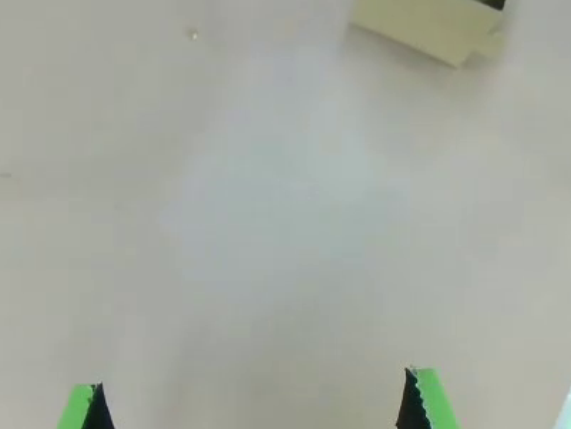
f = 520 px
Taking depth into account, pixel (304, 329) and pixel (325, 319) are 1.5 cm apart.
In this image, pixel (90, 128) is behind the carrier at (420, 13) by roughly 5.2 cm.
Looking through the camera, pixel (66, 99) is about 33.5 cm away.
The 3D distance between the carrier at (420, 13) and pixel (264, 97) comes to 11.5 cm.
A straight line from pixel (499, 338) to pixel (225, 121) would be 23.2 cm long.
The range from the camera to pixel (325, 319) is 32.3 cm.
